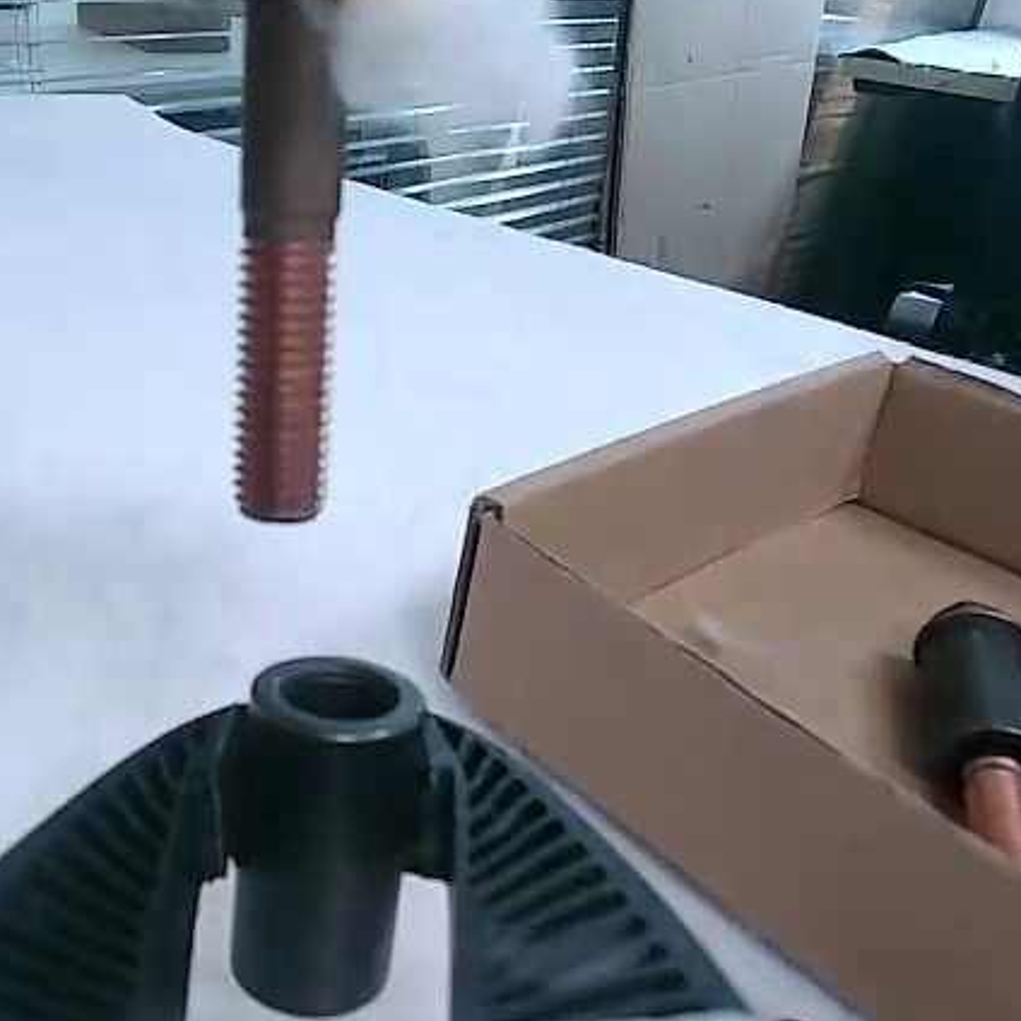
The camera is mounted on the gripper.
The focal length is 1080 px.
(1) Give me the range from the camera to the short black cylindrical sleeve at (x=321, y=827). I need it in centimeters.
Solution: 11.4 cm
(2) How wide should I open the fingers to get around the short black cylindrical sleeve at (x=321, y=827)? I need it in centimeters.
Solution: 2.1 cm
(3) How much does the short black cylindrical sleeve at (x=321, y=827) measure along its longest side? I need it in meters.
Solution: 0.039 m
